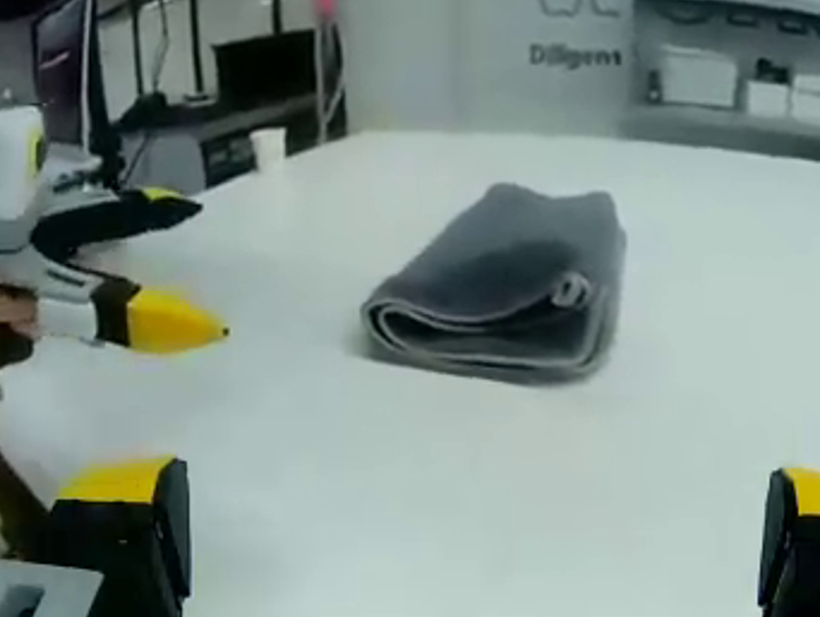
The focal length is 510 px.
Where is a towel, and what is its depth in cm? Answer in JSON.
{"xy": [502, 279], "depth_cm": 39.5}
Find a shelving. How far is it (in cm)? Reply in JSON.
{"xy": [751, 1], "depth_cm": 170.8}
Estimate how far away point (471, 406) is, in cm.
32.6
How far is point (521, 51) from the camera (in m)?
2.751
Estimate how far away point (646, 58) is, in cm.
253.3
